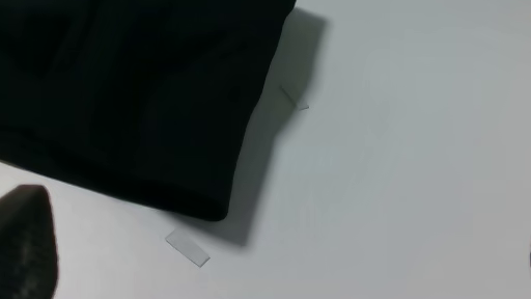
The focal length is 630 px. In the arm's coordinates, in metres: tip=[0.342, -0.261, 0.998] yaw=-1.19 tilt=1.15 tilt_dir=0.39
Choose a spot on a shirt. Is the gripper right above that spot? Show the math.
Shirt: at (119, 44)
Going straight down, the gripper lands: below the image
Gap right in the image ≈ -0.102 m
Gap up in the image ≈ 0.241 m
Image right, in the arm's axes = (cos(yaw), sin(yaw)) = (cos(-1.19), sin(-1.19)) = (0.372, -0.928)
Image up, in the arm's axes = (-sin(yaw), cos(yaw)) = (0.928, 0.372)
Move = gap right · image right + gap up · image up = -0.102 · (0.372, -0.928) + 0.241 · (0.928, 0.372) = (0.186, 0.184) m
Goal = tip + move = (0.342, -0.261) + (0.186, 0.184) = (0.528, -0.077) m
Length of the move = √(0.186² + 0.184²) = 0.262 m
Lined up (within 0.02 m)? 0.262 ≥ 0.02, so no
